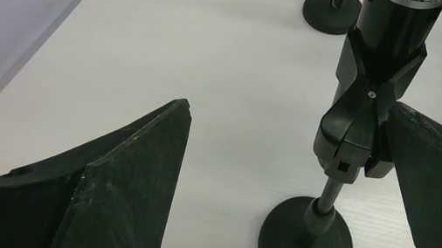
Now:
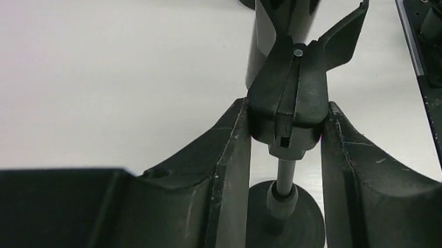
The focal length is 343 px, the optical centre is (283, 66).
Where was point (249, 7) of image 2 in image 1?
[314, 28]
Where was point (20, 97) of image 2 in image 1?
[108, 80]
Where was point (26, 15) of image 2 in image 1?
[121, 10]
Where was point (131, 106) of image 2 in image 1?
[197, 103]
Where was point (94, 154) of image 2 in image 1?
hidden
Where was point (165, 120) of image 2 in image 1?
[225, 121]
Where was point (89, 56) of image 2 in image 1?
[167, 53]
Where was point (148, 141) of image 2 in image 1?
[208, 137]
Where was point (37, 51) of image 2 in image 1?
[126, 42]
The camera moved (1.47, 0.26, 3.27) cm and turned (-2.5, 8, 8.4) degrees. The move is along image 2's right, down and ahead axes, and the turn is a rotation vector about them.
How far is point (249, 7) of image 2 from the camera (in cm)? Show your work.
In image 1: (314, 28)
Lens distortion: small
Without the rotation = (314, 28) rotated by (2.5, -8, -8.4) degrees = (259, 12)
Disparity in x = 259 − 249 = 10 px
Pixels from centre = 259 − 283 = -24 px
Depth = (focal length × move right − pixels from centre × move ahead) ÷ disparity = (343 × 1.47 − (-24) × 3.27) ÷ 10 = (504.21 − (-78.48)) ÷ 10 = 582.69 ÷ 10 = 58.3 cm
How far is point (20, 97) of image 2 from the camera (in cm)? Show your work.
In image 1: (108, 80)
Lens distortion: too large to triangulate
Depth by eye ≈ 45.3 cm
